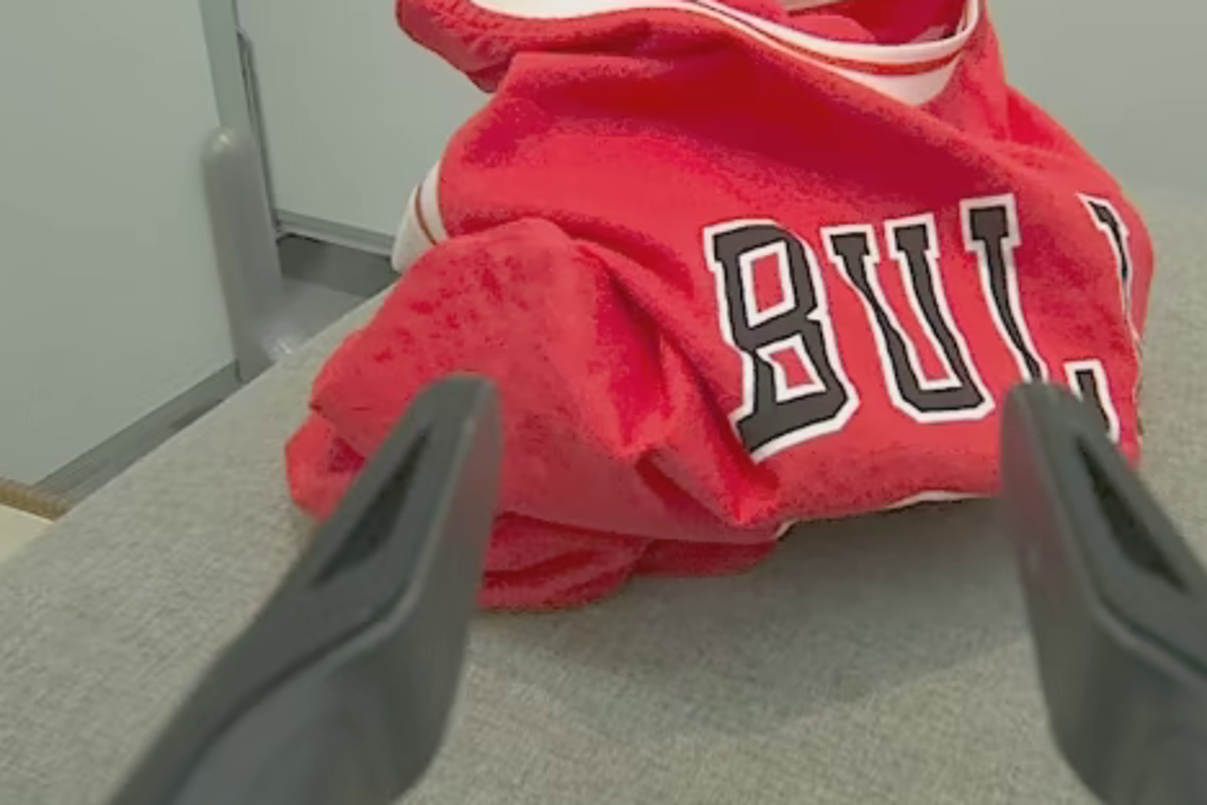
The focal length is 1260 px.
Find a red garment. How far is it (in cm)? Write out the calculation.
Location: (767, 236)
Endpoints: (405, 222), (1147, 292)
Size in pixels = sqrt((1147 - 405)^2 + (292 - 222)^2) = 745 px
True size ≈ 17.1 cm
Distance = focal length * true size / size in pixels = 1260 * 17.1 / 745 = 28.9 cm
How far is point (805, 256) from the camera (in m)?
0.27
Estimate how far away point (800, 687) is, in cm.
26.1
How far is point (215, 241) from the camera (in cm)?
82.3
